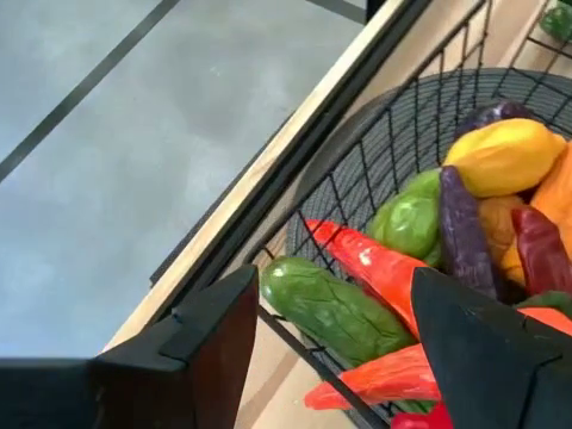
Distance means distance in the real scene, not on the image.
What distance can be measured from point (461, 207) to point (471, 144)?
0.051 meters

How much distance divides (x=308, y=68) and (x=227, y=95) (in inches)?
12.99

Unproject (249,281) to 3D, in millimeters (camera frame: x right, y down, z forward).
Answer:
(-9, 16, 94)

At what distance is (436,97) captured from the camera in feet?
1.193

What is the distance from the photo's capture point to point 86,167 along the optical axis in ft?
4.929

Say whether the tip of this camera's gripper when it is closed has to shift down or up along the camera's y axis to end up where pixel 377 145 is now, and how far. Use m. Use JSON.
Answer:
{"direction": "up", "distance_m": 0.084}

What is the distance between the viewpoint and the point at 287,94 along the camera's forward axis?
4.791 feet

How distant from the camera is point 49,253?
1396 mm

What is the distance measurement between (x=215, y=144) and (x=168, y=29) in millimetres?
658

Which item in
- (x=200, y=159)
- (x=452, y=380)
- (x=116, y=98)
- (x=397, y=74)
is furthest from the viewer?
(x=116, y=98)

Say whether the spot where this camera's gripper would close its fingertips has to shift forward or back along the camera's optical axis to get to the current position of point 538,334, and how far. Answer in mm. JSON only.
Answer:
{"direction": "back", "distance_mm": 44}

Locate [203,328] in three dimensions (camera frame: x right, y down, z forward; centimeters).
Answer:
(-1.4, 2.0, 6.9)

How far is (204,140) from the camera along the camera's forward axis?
1450mm

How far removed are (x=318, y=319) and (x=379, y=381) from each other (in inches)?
1.80

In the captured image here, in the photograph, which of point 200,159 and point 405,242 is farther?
point 200,159

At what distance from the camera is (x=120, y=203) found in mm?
1417

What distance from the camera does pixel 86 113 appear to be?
1600 millimetres

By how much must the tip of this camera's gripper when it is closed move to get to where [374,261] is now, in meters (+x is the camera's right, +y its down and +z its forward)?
(0.039, 0.009, 0.129)

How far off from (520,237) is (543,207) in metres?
0.053

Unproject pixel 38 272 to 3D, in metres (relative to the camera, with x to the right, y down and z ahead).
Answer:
(-0.856, 0.201, 1.377)

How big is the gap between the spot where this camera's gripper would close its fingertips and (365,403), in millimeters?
99

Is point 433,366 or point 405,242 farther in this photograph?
point 405,242

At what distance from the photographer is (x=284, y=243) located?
0.340m

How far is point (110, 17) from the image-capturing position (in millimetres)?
1794

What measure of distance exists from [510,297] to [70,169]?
161.7 centimetres

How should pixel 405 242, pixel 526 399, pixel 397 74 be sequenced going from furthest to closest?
pixel 397 74 > pixel 405 242 > pixel 526 399

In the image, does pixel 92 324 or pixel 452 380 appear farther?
pixel 92 324
